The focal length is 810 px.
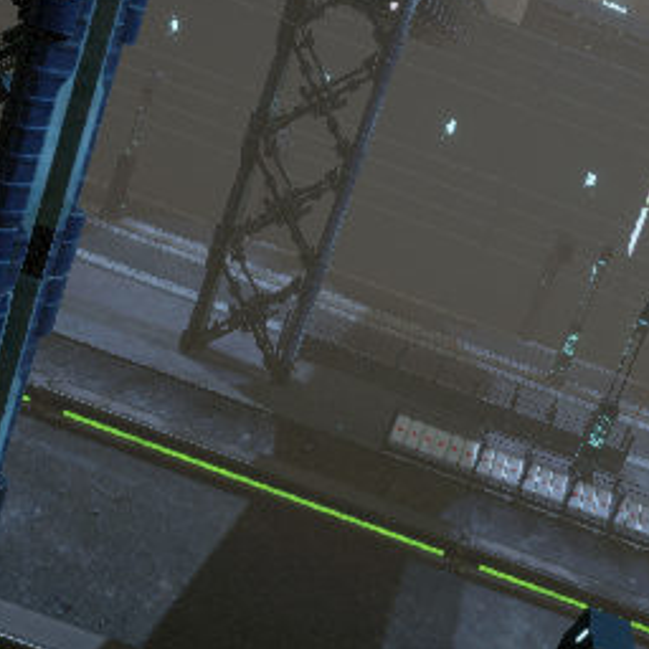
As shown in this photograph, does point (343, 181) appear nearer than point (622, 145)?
Yes

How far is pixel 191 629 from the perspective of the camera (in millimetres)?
15362

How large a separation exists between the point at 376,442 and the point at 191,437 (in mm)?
4475

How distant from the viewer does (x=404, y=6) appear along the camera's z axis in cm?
1903

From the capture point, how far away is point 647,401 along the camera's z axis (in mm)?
30582

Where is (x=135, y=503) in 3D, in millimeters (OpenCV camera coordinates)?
(-3602, 3499, 18285)

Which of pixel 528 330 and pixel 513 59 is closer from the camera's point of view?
pixel 513 59

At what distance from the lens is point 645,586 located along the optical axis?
19349 mm

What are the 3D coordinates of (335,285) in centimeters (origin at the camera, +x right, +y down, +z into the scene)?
(64, -167, 3275)

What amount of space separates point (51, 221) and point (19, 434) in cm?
1238

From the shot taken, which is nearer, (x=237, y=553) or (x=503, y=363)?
(x=237, y=553)

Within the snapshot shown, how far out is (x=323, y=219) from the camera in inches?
1370

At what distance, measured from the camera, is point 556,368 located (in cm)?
2882

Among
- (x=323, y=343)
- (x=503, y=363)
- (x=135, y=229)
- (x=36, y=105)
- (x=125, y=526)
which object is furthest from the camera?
(x=135, y=229)

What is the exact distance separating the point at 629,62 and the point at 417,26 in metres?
11.9

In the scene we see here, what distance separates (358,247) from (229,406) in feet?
48.9

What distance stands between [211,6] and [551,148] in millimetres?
15030

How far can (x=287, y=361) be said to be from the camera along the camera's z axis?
2222 cm

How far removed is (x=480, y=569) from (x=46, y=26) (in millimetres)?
15424

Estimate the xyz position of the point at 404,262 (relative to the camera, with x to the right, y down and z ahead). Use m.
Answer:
(3.51, -2.72, 34.37)

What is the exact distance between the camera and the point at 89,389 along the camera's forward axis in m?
20.6

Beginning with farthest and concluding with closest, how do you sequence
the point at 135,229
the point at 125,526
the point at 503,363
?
the point at 135,229 → the point at 503,363 → the point at 125,526

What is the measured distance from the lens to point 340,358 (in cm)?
2460
